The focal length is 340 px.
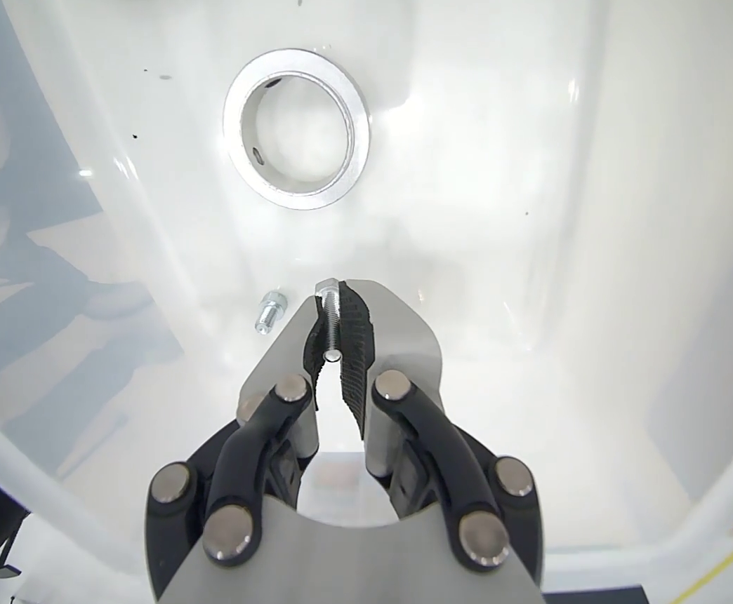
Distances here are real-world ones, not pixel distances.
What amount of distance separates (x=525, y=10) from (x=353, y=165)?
7.2 centimetres

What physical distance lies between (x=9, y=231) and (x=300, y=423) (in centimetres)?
13.5

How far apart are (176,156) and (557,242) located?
15.7 cm

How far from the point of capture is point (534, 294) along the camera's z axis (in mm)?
155

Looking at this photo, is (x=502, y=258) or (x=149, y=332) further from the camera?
(x=149, y=332)

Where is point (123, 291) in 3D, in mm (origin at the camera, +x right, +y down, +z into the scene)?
(-119, -5, 160)

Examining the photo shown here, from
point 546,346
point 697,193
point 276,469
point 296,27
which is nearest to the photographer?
point 276,469

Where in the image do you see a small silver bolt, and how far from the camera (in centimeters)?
[329, 319], 12.4 centimeters

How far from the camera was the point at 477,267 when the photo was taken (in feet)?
0.488

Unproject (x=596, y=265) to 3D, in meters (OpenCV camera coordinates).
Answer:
(0.099, -0.016, 0.145)

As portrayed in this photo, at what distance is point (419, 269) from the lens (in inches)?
5.93

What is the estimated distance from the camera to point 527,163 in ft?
0.406

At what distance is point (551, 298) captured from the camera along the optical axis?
0.509ft

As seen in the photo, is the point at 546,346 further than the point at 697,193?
Yes

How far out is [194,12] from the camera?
0.103m

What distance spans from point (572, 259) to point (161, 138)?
17.3 centimetres

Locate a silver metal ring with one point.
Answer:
[296, 130]

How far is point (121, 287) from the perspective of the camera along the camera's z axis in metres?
0.159

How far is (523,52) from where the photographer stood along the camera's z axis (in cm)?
10.5
